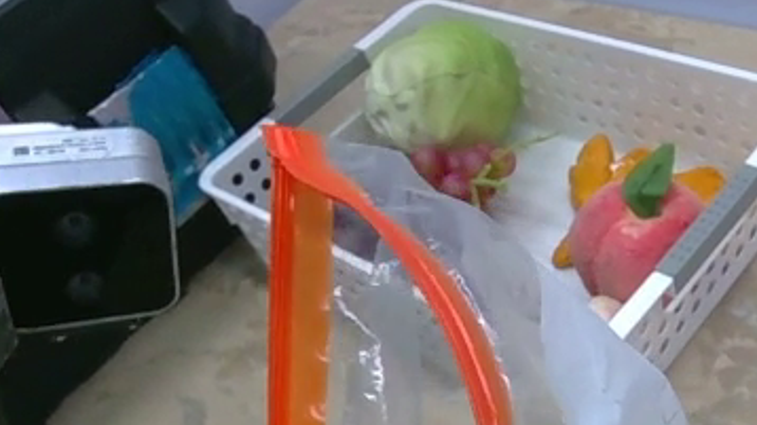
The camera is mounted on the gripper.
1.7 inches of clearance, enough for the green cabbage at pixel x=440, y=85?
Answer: no
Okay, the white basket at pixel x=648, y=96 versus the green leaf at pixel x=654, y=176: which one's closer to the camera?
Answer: Should be the green leaf.
